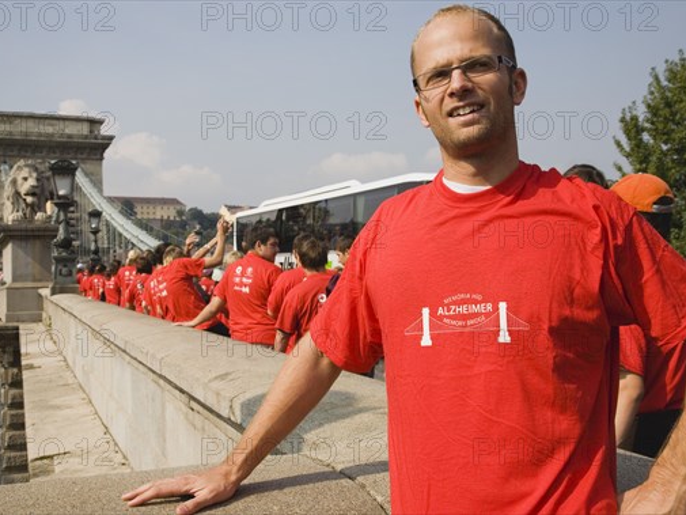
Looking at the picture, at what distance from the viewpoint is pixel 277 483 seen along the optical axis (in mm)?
2104

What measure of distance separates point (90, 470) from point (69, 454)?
610mm

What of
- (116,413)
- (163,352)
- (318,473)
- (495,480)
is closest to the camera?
(495,480)

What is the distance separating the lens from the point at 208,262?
692 cm

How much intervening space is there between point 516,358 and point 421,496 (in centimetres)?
33

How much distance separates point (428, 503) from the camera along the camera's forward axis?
1537 millimetres

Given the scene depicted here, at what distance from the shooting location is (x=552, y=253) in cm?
150

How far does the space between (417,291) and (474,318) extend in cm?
13

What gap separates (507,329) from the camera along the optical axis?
1480mm

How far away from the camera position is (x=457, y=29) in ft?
5.41

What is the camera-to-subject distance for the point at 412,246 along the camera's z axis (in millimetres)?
1631

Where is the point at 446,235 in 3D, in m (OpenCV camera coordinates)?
(0.20, -0.04, 1.60)

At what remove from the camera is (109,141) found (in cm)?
6405

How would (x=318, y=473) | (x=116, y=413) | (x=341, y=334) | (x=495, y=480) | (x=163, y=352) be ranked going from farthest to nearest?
(x=116, y=413) > (x=163, y=352) > (x=318, y=473) > (x=341, y=334) > (x=495, y=480)

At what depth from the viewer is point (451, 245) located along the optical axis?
5.18 ft

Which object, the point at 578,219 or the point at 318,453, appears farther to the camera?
the point at 318,453

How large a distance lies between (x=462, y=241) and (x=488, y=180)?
0.15 metres

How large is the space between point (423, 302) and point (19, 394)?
12.9 m

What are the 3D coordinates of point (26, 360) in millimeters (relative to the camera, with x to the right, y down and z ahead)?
(-4369, 1425, 11133)

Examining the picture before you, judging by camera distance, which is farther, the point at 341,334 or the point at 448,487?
the point at 341,334

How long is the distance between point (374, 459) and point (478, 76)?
115 cm

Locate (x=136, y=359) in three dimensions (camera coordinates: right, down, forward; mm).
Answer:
(-1256, 620, 4912)
